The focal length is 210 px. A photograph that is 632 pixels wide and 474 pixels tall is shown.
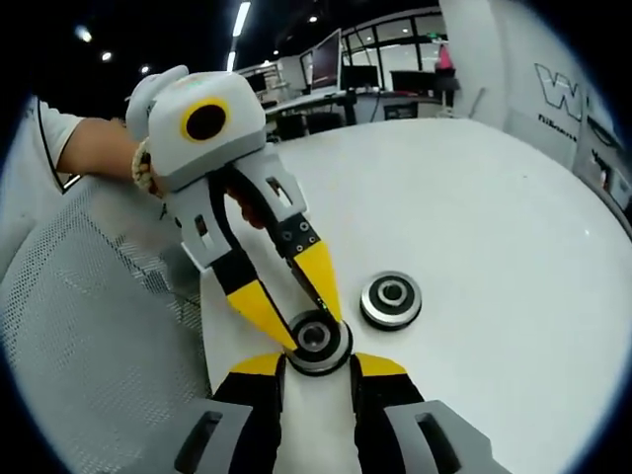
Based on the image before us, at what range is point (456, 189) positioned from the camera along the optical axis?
0.788ft

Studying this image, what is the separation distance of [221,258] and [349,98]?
69.3cm

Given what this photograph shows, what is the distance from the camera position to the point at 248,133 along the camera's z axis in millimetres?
105

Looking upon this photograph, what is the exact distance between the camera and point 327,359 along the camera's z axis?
0.355 ft

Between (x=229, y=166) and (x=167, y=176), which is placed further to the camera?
(x=229, y=166)

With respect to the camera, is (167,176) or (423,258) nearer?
(167,176)

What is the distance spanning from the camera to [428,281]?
0.15 meters

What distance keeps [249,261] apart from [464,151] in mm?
491

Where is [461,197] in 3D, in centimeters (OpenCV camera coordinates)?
(19.0, -7.1, 22.4)

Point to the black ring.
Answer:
(318, 360)

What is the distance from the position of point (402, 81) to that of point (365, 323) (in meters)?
3.52

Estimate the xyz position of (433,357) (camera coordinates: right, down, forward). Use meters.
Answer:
(0.075, 0.070, 0.110)

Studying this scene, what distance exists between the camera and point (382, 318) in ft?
0.40

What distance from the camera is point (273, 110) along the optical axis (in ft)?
1.66

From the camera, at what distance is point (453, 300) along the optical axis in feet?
0.44

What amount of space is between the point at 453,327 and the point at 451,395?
50mm

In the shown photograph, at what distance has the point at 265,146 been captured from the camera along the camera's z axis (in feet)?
0.42

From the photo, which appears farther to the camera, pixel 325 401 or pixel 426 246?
pixel 426 246
